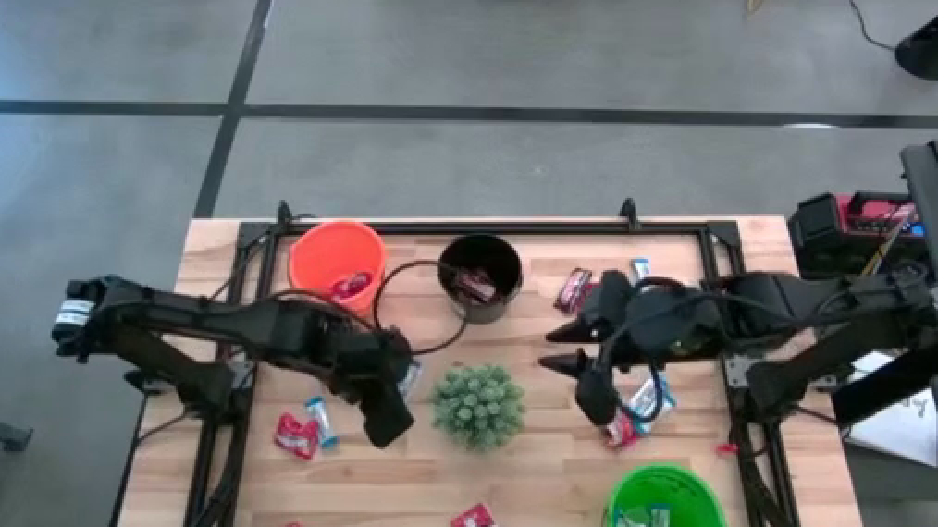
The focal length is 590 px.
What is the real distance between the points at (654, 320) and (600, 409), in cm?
11.9
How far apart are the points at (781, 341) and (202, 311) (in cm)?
60.1
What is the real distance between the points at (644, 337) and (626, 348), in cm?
2.3
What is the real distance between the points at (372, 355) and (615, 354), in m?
0.270
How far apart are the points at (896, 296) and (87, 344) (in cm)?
87.3
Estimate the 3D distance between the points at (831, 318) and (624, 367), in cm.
21.3
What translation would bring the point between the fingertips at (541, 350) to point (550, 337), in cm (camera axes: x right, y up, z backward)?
1.2, 1.6, -0.3
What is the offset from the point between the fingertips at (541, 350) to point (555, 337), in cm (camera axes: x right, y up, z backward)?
1.8, 1.6, -0.1
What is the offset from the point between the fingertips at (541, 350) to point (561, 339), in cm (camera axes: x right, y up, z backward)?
2.5, 1.3, -0.2
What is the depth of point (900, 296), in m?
0.604
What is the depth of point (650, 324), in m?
0.547
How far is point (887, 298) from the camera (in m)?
0.600
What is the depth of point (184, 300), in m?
0.651
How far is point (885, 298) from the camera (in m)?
0.600
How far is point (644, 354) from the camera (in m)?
0.627
